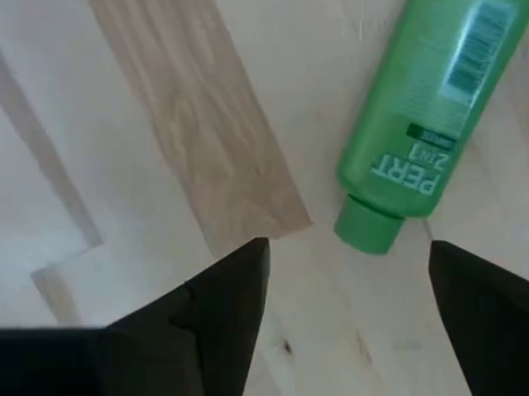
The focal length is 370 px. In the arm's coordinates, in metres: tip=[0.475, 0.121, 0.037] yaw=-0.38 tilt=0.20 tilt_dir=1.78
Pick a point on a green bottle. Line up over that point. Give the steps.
Green bottle: at (464, 22)
Spot straight below the gripper: (351, 231)
Error right in the picture ≈ 0.032 m
Error up in the picture ≈ 0.068 m
Picture right, in the arm's axes = (cos(yaw), sin(yaw)) = (cos(-0.38), sin(-0.38)) = (0.929, -0.371)
Picture up, in the arm's axes = (-sin(yaw), cos(yaw)) = (0.371, 0.929)
Move = error right × picture right + error up × picture up = 0.032 × (0.929, -0.371) + 0.068 × (0.371, 0.929) = (0.055, 0.051) m
New position = tip + move = (0.475, 0.121) + (0.055, 0.051) = (0.530, 0.172) m
Length of the move = √(0.055² + 0.051²) = 0.075 m
Lined up before moving (within 0.02 m)? 0.075 ≥ 0.02, so no
